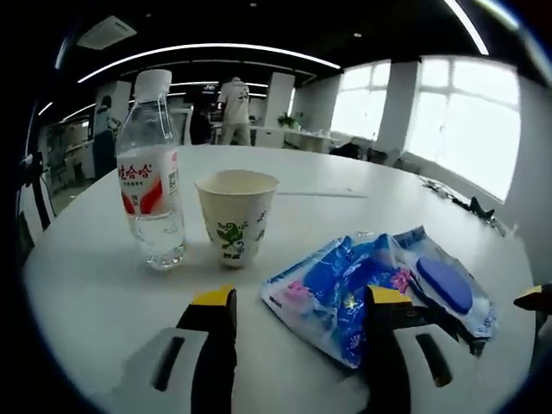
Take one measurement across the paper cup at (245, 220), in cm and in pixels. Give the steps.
Real span ≈ 8.9 cm
Opposite edges: (233, 170), (254, 257)
Span in the image = √((254 - 233)² + (257 - 170)²) = 89 px
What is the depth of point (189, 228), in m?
0.207
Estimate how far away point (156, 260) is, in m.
0.135
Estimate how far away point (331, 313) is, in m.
0.110
